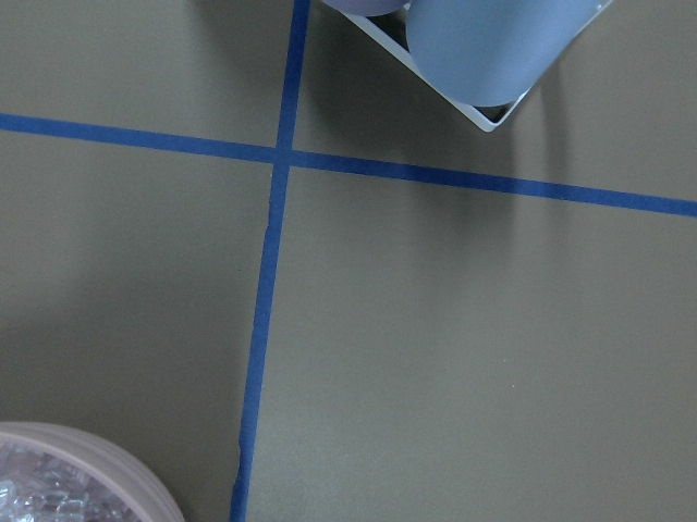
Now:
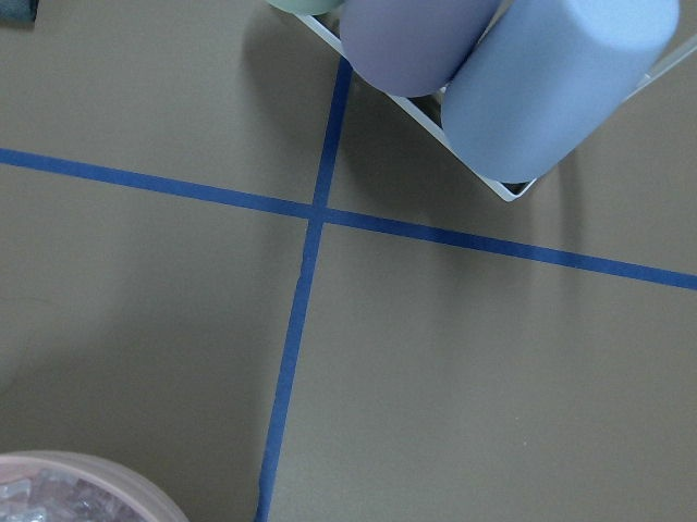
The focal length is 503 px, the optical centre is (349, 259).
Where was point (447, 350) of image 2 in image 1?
[428, 294]
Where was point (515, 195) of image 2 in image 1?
[494, 123]
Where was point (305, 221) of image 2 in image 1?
[269, 165]
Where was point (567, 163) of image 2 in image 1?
[549, 85]
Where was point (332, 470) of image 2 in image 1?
[315, 424]
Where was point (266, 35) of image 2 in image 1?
out of view
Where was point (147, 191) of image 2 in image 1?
[97, 143]
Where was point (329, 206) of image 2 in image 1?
[294, 148]
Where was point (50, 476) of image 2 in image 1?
[17, 448]
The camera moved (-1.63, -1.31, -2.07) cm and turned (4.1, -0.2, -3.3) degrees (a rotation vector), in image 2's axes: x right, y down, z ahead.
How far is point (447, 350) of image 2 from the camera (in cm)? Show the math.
In image 1: (428, 294)
Lens distortion: small
Corrected for the turn = (428, 294) rotated by (-4.1, 0.2, 3.3) degrees = (427, 335)
Parallax in x = 427 - 447 = -20 px
Pixels from centre = 427 - 349 = 78 px
Depth = (focal length * move right - pixels from centre * move ahead) / parallax = (503 * (-1.63) - 78 * (-2.07)) / (-20) = (-819.89 - (-161.46)) / (-20) = -658.43 / (-20) = 32.9 cm
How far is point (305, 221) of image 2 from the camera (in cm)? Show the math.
In image 1: (269, 165)
Lens distortion: small
Corrected for the turn = (269, 165) rotated by (-4.1, 0.2, 3.3) degrees = (276, 198)
Parallax in x = 276 - 305 = -29 px
Pixels from centre = 276 - 349 = -73 px
Depth = (focal length * move right - pixels from centre * move ahead) / parallax = (503 * (-1.63) - (-73) * (-2.07)) / (-29) = (-819.89 - 151.11) / (-29) = -971 / (-29) = 33.5 cm
